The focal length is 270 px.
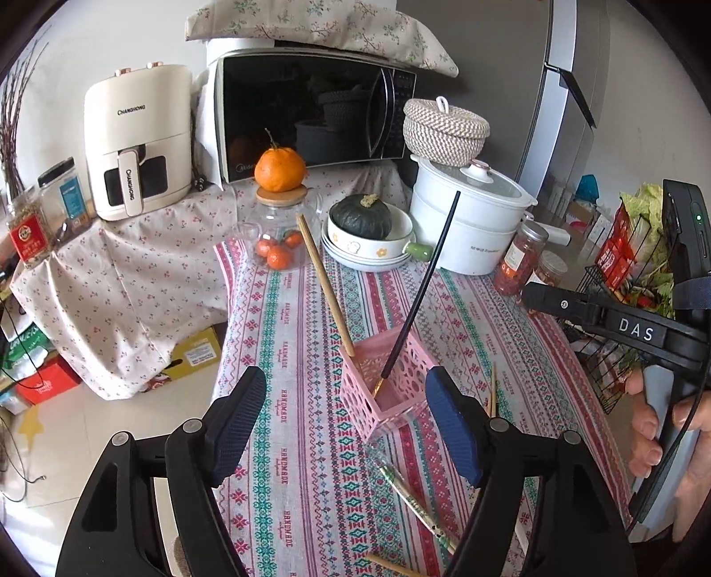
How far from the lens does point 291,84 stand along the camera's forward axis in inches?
14.73

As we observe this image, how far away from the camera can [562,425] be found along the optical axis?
0.28 meters

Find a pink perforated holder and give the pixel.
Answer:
(385, 389)

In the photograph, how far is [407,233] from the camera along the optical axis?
0.48 metres

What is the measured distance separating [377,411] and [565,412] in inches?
13.44

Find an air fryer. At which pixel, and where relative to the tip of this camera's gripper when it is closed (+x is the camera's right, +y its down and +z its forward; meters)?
(138,142), offset (-0.367, -0.311, 0.182)

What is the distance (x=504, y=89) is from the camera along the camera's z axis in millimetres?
463

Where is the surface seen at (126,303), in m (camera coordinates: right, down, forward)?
(-0.483, 0.008, 0.455)

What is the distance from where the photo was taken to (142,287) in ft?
1.54

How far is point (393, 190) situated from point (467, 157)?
34.0 cm

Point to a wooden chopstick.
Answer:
(325, 284)

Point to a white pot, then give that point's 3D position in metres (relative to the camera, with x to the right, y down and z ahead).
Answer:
(469, 230), at (0.209, -0.118, 0.423)

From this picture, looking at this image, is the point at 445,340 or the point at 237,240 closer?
the point at 445,340

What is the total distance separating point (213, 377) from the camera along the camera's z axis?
630 mm

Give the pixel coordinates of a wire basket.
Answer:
(597, 286)

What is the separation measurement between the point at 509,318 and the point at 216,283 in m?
0.64

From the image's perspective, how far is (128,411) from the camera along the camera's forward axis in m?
0.50

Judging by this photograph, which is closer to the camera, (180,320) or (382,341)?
(382,341)

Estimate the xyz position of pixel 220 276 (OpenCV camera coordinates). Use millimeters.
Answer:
(-305, -56, 607)

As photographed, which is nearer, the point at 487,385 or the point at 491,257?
the point at 487,385

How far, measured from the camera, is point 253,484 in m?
0.22

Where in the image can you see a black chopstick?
[422,284]

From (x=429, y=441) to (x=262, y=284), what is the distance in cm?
34.0
